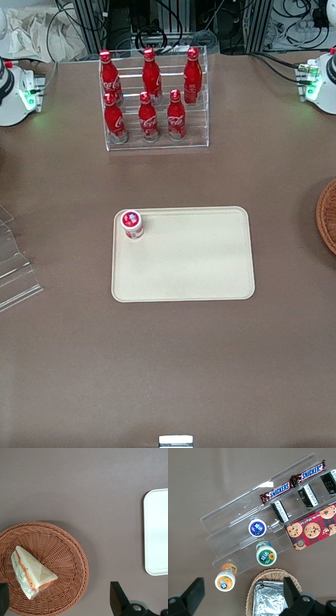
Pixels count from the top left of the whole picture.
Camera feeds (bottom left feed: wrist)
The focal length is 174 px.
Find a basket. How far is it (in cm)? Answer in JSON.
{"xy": [67, 551], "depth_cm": 51.4}
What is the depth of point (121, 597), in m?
0.120
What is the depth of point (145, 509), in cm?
50.7
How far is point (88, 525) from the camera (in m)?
0.517
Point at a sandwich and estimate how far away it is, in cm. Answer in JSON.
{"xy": [31, 571], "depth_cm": 43.7}
